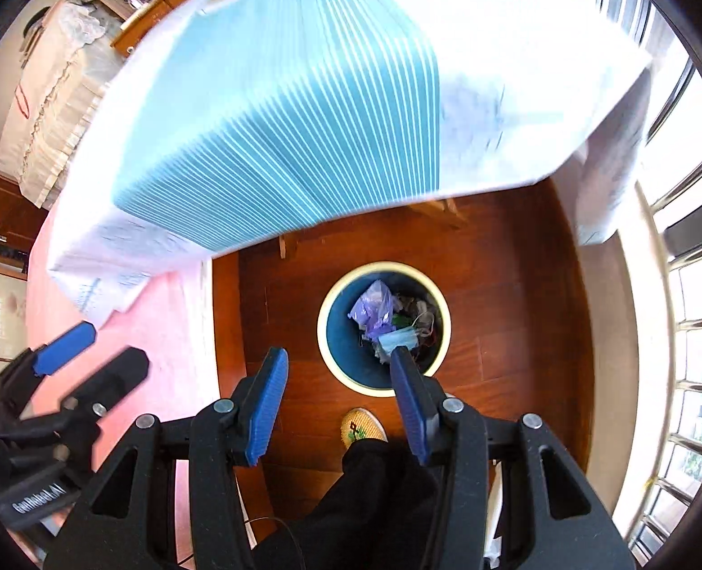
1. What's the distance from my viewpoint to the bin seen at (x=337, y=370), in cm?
49.5 cm
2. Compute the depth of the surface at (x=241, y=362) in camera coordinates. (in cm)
68.0 cm
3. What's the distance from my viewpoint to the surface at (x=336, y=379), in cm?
72.1 cm
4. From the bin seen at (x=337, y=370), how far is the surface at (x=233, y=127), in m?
0.452 m
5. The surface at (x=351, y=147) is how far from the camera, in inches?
5.4 in
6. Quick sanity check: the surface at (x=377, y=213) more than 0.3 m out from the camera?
yes
